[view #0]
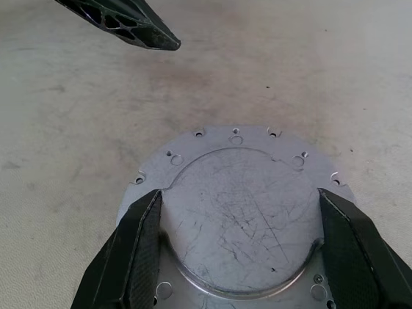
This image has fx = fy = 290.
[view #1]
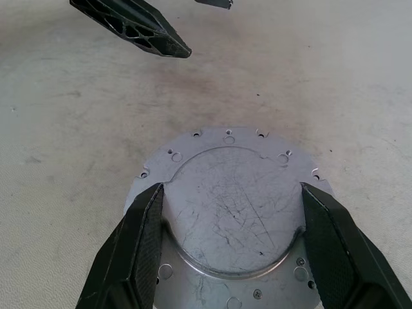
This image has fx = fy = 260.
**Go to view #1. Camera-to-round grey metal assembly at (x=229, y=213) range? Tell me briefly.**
Roughly 10 centimeters.

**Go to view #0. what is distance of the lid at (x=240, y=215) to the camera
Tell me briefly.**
That's 10 centimeters.

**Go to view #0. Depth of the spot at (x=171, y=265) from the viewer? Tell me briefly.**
Maybe 9 centimeters.

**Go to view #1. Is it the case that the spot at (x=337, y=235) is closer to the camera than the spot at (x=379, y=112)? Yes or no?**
Yes.

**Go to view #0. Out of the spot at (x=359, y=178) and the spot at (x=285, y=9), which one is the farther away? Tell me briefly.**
The spot at (x=285, y=9) is the farther one.

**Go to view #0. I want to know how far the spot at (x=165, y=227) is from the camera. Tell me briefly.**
Maybe 10 centimeters.

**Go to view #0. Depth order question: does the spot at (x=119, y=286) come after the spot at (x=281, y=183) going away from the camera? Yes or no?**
No.

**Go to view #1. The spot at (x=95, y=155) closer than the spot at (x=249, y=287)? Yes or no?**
No.

